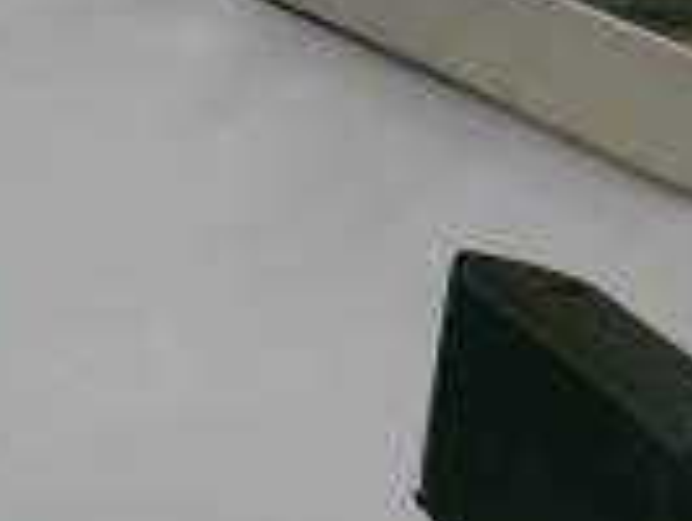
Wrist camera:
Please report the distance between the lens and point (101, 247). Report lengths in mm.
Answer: Roughly 335 millimetres from the viewpoint.
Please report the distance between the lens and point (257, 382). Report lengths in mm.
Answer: Roughly 307 millimetres from the viewpoint.
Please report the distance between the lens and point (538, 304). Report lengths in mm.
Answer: Roughly 104 millimetres from the viewpoint.
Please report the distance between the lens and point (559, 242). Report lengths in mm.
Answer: Roughly 394 millimetres from the viewpoint.
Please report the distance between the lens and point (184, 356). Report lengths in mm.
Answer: Roughly 307 millimetres from the viewpoint.
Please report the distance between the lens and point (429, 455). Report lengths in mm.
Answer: Roughly 117 millimetres from the viewpoint.
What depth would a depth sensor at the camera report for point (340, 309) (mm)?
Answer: The depth is 339 millimetres.
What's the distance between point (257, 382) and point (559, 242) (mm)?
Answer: approx 130 millimetres
